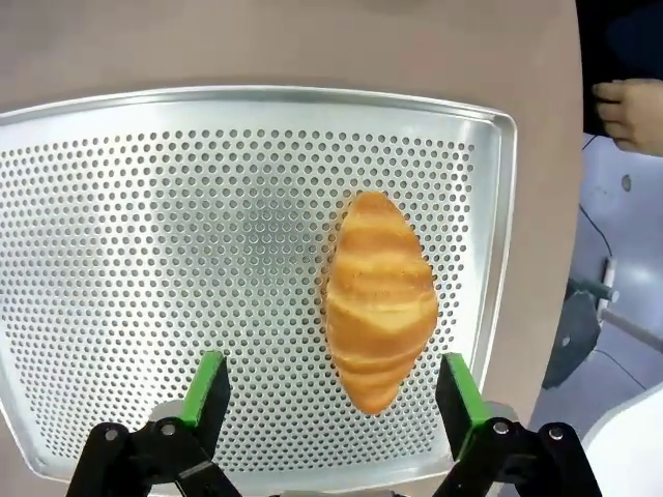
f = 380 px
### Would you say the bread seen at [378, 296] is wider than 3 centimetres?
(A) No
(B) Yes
B

